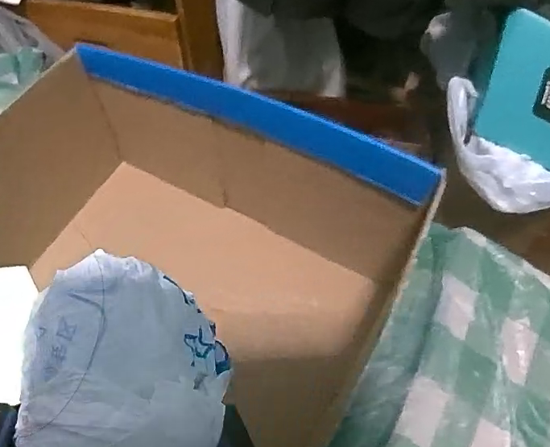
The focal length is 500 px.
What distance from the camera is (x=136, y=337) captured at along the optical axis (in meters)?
0.098

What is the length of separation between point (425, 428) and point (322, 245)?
0.126 m

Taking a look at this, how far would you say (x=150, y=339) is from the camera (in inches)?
3.89

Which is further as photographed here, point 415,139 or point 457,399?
point 415,139

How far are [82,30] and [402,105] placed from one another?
57.5 cm

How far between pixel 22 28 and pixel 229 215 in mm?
739

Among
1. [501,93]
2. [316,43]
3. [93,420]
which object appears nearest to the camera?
[93,420]

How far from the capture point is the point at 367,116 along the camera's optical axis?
733 mm

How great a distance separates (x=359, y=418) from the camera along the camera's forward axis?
26.0 cm

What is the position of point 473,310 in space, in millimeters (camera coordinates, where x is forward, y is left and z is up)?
(296, -129, -49)

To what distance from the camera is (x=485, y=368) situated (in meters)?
0.281

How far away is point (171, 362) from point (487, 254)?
0.896 feet

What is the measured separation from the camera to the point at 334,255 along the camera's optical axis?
12.32 inches

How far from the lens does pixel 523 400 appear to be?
0.905 ft

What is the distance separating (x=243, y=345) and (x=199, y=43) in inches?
25.02

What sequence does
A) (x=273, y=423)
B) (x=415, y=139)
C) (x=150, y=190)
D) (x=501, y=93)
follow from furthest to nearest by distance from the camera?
(x=415, y=139) → (x=501, y=93) → (x=150, y=190) → (x=273, y=423)

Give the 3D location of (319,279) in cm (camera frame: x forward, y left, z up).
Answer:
(31.2, -2.8, -3.4)

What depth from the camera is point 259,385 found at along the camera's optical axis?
272 mm

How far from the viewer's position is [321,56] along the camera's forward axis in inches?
30.92

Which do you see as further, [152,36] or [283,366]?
[152,36]

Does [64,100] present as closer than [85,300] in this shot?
No

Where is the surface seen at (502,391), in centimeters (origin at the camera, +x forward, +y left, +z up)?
(27.7, -15.0, -9.4)

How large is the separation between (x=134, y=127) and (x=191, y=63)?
0.531m
